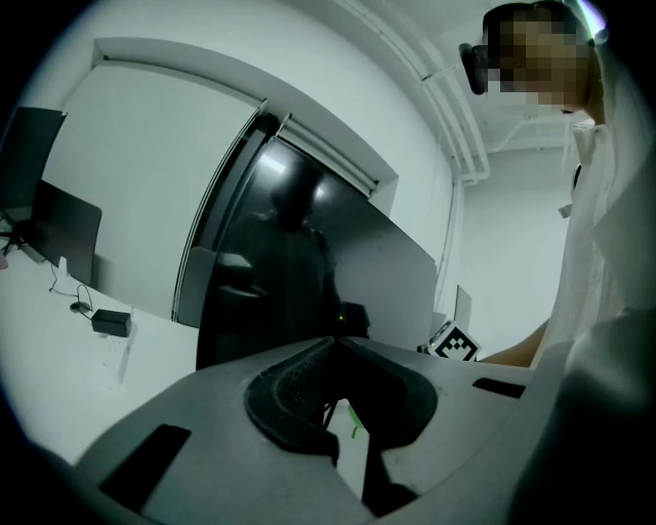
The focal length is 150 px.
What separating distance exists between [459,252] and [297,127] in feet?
6.552

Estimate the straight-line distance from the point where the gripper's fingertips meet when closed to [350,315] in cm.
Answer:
13.4

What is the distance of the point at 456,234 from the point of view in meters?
1.455

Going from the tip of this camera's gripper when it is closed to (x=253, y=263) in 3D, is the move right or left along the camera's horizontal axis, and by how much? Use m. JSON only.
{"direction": "left", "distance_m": 0.094}

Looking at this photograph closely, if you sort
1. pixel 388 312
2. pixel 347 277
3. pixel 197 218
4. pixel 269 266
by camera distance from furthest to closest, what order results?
pixel 197 218
pixel 388 312
pixel 347 277
pixel 269 266

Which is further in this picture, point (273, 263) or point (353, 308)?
point (353, 308)

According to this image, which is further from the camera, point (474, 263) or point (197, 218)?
point (474, 263)

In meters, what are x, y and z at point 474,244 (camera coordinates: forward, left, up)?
(1.450, -1.663, 0.197)

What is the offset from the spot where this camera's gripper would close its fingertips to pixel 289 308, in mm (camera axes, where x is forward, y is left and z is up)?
(69, 60, -3)

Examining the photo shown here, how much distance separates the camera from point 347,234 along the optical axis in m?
0.243

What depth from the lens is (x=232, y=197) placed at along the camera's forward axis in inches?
24.45

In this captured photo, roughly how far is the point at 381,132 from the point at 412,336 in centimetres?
107.6

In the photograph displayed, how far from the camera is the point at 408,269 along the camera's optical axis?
0.366 metres

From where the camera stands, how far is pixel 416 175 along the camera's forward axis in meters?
1.016

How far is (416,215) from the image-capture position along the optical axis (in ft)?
3.444

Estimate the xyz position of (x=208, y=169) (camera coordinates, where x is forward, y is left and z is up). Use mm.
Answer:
(484, 512, 379)

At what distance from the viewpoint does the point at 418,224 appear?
1.080 meters

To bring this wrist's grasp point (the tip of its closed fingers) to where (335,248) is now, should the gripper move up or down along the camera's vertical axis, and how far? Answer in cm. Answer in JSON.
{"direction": "up", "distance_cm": 7.2}

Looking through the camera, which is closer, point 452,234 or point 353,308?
point 353,308

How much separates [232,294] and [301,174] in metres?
0.175

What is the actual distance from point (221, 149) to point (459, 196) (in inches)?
89.55

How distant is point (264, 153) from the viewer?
0.546 feet

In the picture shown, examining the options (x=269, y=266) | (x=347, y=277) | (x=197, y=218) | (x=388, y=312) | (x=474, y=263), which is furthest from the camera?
(x=474, y=263)

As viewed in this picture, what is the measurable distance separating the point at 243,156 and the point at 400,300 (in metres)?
0.887

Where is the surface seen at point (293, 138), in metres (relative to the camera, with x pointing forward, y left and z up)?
(0.698, 0.210, 0.661)

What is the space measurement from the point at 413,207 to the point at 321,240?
1067 mm

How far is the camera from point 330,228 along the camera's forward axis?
223 millimetres
